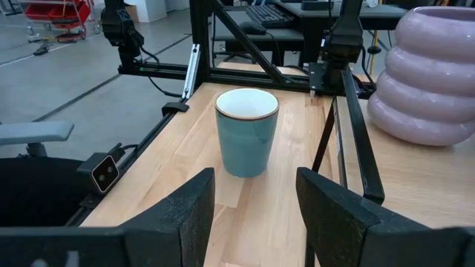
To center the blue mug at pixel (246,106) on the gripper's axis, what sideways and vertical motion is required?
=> 0.5 centimeters to the right, then 2.6 centimeters down
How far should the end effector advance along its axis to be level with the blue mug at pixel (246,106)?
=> 23.8 centimeters
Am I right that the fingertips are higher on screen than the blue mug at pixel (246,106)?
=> no
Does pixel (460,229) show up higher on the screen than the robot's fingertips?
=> no
